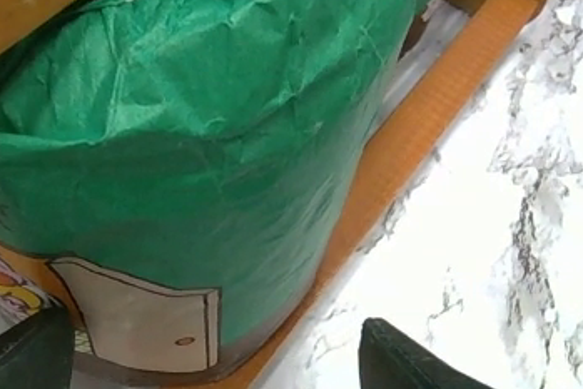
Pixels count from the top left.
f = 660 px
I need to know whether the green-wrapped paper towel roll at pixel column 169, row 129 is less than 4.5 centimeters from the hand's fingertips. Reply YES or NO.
NO
